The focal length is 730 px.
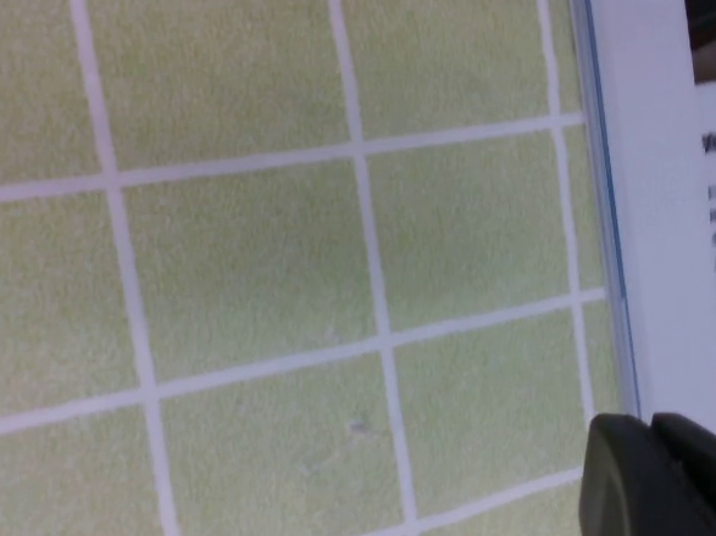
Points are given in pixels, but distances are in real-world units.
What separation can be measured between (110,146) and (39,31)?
0.081 feet

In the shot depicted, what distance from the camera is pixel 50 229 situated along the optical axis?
14.2cm

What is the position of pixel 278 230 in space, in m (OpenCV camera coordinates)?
(-0.017, -0.008, 0.156)

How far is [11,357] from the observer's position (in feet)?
0.459

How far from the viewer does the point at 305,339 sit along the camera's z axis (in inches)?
6.23

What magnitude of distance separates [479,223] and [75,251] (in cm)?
8.9

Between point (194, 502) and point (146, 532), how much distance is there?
0.035ft

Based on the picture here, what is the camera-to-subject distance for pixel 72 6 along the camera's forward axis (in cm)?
14.4

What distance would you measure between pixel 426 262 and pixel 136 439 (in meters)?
0.073

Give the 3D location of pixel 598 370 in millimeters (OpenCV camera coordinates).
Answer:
(60, 26, 182)

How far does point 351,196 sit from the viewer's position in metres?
0.162

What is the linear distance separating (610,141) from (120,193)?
11.5 cm

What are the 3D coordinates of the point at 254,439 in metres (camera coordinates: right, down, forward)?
(-0.022, 0.036, 0.155)

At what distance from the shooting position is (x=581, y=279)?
7.11 inches

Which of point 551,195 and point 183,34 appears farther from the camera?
point 551,195

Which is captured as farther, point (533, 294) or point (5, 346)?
point (533, 294)

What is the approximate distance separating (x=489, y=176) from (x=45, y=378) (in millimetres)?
105

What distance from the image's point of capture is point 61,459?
14.3 cm

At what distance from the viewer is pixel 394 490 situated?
0.542 ft

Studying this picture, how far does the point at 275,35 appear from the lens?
15.6 cm

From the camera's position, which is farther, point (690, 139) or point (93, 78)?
point (690, 139)
